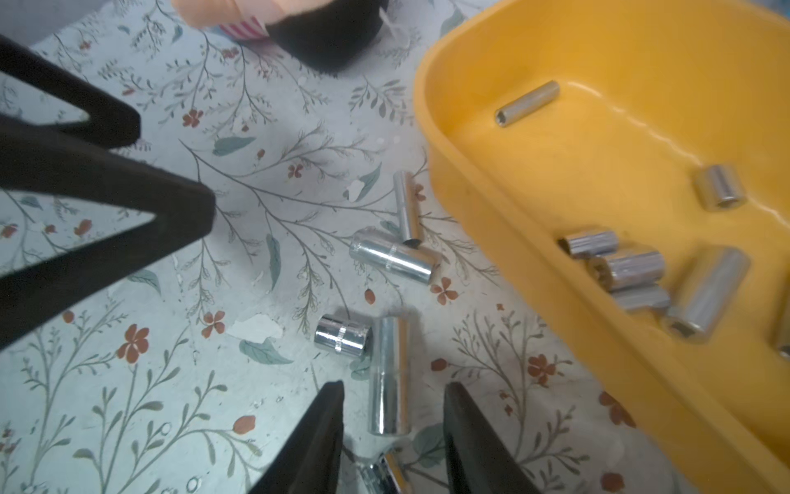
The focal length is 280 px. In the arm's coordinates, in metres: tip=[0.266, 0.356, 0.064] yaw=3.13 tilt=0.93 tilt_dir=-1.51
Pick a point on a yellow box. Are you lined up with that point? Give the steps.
Yellow box: pixel (670, 74)
Where the gripper would land if lowered vertically: (399, 397)
Error right in the picture ~ 0.163 m
Error up in the picture ~ 0.159 m
Picture right, in the arm's axes = (cos(yaw), sin(yaw)) = (cos(3.13), sin(3.13)) = (-1.000, 0.012)
Picture up, in the arm's axes = (-sin(yaw), cos(yaw)) = (-0.012, -1.000)
Move = error right * picture right + error up * picture up = 0.163 * (-1.000, 0.012) + 0.159 * (-0.012, -1.000) = (-0.165, -0.157) m
New position = tip + move = (0.266, 0.356) + (-0.165, -0.157) = (0.101, 0.199) m
Distance to move = sqrt((-0.165)**2 + (-0.157)**2) = 0.228 m
Lined up (within 0.02 m)? 0.228 >= 0.02, so no
